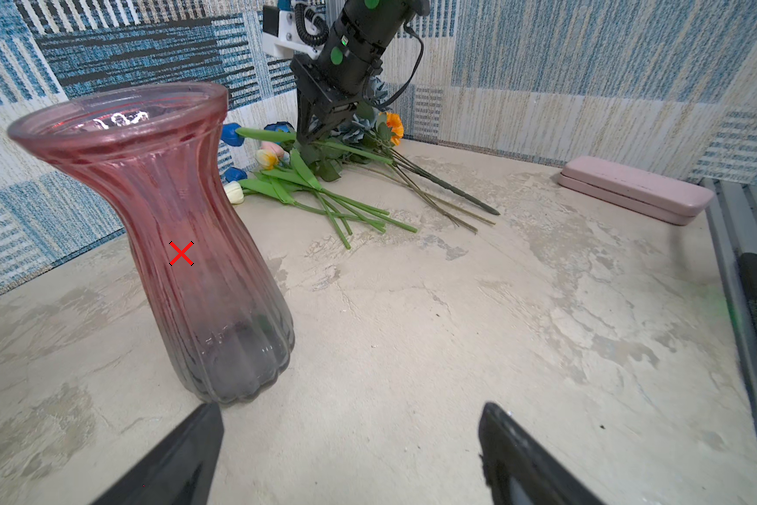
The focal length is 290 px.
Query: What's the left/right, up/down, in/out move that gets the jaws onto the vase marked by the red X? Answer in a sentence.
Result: Head 3.8 inches to the left, 0.3 inches up and 3.8 inches forward.
